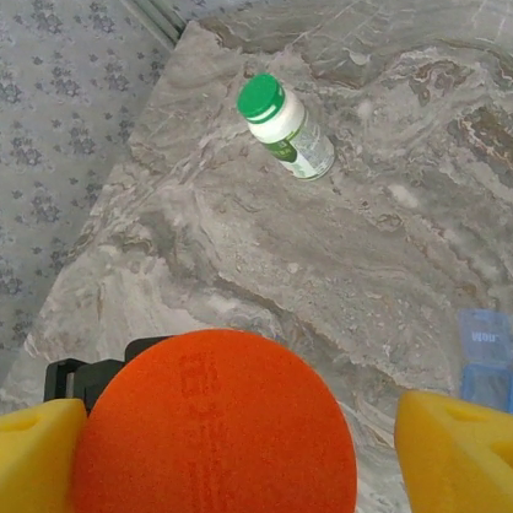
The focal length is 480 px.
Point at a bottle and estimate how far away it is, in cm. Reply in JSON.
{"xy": [280, 123], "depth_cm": 40.2}
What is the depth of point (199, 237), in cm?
52.6
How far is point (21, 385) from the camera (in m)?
0.60
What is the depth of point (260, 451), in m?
0.08
